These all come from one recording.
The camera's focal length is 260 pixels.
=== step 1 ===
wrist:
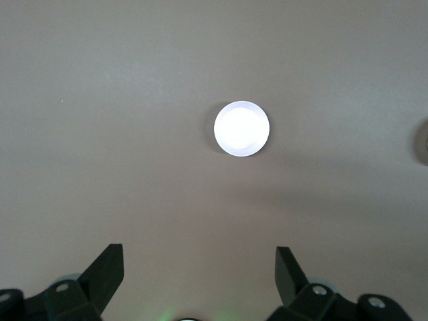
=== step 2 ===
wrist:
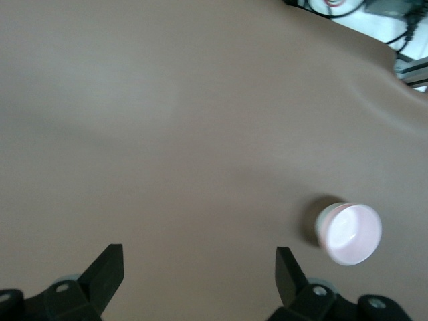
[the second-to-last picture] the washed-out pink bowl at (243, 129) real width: 12.4 centimetres.
